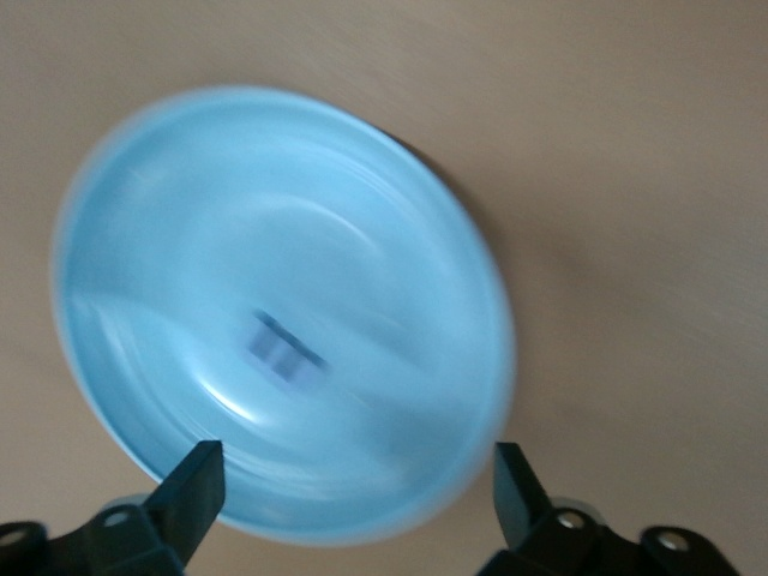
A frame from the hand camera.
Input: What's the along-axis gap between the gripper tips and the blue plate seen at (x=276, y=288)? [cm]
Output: 5
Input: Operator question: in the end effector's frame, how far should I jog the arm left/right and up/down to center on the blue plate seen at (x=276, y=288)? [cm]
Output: 4 to the left, 6 up
